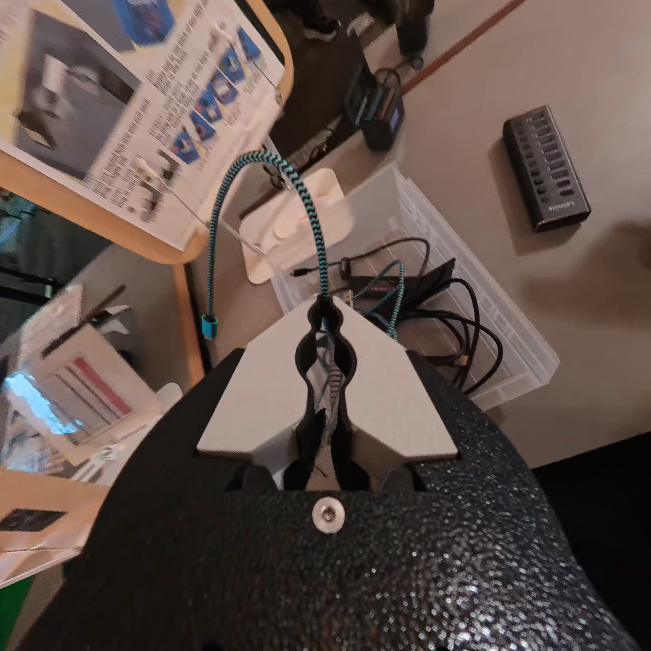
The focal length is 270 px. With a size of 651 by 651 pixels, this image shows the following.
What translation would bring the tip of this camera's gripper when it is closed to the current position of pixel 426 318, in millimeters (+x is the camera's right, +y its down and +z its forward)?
(137, 5, 219)

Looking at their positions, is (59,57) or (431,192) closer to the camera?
(59,57)

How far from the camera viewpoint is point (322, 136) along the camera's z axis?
573 millimetres

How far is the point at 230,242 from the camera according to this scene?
23.02 inches

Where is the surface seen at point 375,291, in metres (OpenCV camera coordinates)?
(0.073, -0.050, 0.401)

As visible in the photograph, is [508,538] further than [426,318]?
No

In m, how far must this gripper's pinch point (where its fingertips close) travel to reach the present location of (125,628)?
0.131

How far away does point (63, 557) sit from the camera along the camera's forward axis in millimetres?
293

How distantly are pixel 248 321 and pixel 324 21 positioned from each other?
222.4cm

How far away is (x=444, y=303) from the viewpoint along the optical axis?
37.0 cm

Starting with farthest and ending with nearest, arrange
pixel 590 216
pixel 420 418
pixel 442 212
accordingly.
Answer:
1. pixel 442 212
2. pixel 590 216
3. pixel 420 418

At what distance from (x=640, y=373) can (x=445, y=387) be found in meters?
0.340

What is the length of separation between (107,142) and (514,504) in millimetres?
420

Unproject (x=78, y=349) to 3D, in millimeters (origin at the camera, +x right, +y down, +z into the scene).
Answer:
(-388, 37, 429)

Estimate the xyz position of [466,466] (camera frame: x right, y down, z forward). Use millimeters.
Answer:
(32, 32, 61)

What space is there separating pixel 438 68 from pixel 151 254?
1.817 feet

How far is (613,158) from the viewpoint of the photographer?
32.8cm

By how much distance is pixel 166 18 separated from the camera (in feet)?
0.928

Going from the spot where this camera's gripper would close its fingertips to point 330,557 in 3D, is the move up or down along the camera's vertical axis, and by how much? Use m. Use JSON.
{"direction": "down", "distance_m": 0.053}

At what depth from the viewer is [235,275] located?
1.819 feet

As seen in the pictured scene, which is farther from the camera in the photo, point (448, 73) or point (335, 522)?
point (448, 73)

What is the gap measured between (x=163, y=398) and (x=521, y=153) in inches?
25.55

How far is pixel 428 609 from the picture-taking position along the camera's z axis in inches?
1.56

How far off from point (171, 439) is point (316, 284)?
410 millimetres

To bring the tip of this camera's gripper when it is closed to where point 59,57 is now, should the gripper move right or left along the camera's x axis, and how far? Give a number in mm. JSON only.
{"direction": "left", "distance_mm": 243}

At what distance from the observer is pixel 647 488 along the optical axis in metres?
0.289

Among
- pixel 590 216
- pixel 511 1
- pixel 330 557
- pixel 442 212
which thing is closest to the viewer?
pixel 330 557
